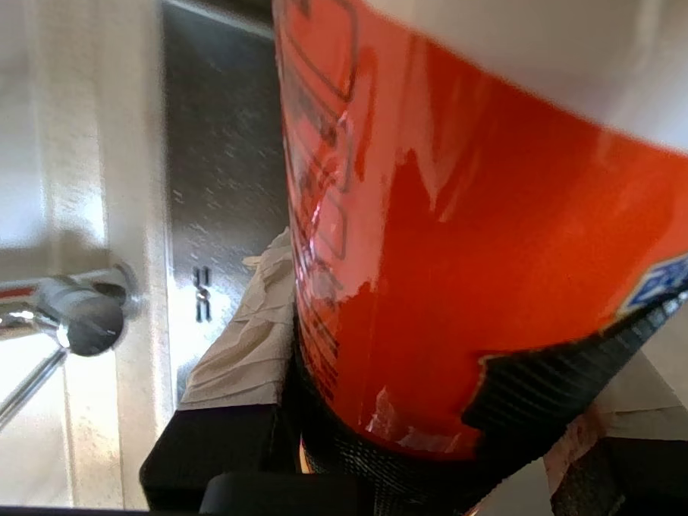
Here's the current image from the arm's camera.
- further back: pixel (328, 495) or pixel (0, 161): pixel (0, 161)
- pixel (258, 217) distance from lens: 46.6 centimeters
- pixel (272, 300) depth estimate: 10.8 centimeters
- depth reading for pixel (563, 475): 9.0 centimeters
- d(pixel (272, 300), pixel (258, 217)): 36.7 centimeters
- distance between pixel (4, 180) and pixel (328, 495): 44.9 centimeters
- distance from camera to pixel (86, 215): 45.4 centimeters
